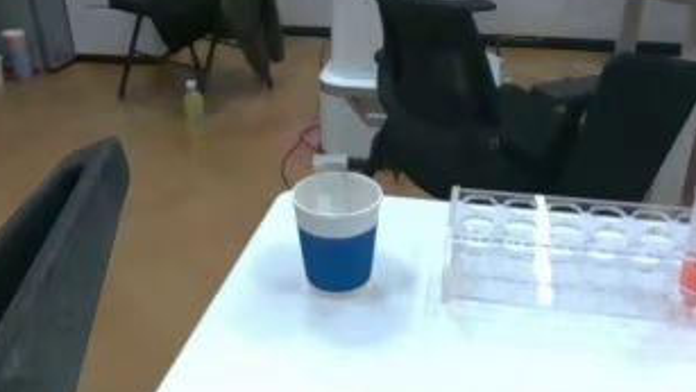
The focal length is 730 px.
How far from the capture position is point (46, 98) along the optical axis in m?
2.98

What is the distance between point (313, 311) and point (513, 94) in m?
1.24

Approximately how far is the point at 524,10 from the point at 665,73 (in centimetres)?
240.4

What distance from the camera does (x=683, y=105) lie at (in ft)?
4.14

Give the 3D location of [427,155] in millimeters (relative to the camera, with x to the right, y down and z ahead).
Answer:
(155, -80, 1427)

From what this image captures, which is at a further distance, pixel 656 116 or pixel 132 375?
pixel 132 375

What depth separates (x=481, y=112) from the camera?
4.135 feet

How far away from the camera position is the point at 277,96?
2.96 meters

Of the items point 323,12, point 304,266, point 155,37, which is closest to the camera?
point 304,266

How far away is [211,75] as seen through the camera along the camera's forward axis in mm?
3154

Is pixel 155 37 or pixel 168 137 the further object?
pixel 155 37

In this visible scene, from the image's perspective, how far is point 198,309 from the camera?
5.869ft

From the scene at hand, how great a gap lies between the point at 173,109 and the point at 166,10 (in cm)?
38.2

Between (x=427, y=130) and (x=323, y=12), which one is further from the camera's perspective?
(x=323, y=12)

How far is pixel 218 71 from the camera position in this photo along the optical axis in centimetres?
320.8

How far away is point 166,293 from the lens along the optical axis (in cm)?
183.8

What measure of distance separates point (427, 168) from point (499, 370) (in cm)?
90.1

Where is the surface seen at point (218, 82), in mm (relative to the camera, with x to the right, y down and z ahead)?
(-544, -479, 3098)

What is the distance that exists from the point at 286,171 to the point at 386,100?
35.55 inches

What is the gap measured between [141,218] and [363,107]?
0.75 metres

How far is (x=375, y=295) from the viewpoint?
64.7 centimetres

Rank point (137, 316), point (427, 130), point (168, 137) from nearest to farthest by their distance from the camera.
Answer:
point (427, 130) → point (137, 316) → point (168, 137)

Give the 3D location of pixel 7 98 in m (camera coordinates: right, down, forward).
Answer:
(-1.384, -0.398, 2.986)
